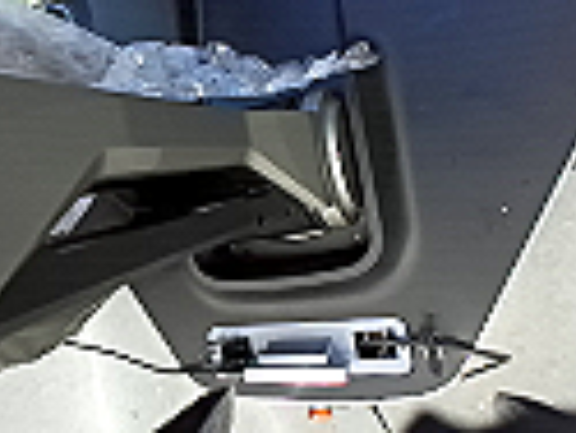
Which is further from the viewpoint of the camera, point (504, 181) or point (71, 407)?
point (71, 407)

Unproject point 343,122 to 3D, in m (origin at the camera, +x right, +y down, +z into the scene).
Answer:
(0.046, -0.078, 0.343)

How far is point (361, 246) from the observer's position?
1.246ft

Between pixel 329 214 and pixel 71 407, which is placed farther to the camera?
pixel 71 407

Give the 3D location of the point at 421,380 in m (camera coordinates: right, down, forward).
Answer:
(0.119, 0.146, 0.365)

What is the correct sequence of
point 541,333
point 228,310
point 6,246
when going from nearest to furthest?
1. point 6,246
2. point 228,310
3. point 541,333

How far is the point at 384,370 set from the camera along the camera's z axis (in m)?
0.376

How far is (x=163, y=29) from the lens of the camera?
0.499 meters

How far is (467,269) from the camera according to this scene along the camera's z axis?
13.81 inches

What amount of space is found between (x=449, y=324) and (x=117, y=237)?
29.1cm

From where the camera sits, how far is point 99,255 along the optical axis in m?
0.175

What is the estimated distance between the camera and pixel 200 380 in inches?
19.07

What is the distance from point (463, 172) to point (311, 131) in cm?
14.2

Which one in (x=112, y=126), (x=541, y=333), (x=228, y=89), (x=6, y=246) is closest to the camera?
(x=6, y=246)

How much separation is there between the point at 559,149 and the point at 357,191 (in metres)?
0.165

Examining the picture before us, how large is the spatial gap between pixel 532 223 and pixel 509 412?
28.1 cm

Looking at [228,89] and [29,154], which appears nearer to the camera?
[29,154]

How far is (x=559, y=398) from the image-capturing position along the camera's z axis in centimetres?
61.4

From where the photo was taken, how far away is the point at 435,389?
14.25 inches

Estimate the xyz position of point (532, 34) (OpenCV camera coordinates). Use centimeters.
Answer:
(19.9, -14.9, 33.0)

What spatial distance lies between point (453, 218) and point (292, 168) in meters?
0.158

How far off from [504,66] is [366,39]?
0.402ft

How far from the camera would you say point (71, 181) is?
0.150 metres
